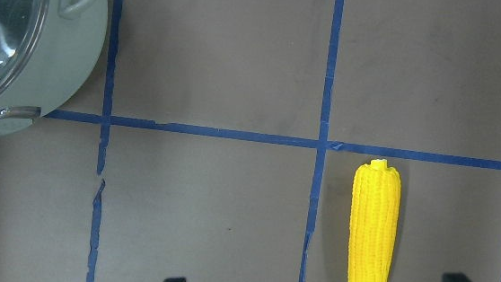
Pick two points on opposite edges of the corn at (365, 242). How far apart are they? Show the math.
True span ≈ 4.8 cm
Edge pixels: (348, 241), (394, 245)
Span in pixels = √((394 - 348)² + (245 - 241)²) = 46 px
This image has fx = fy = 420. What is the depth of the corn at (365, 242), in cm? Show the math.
Distance from the camera = focal length × true span / span in pixels = 420 × 4.8 / 46 = 43.8 cm
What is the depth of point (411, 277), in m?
0.485
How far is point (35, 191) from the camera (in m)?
0.467
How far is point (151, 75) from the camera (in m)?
0.461
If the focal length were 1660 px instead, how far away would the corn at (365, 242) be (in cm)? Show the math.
Distance from the camera = focal length × true span / span in pixels = 1660 × 4.8 / 46 = 173.2 cm
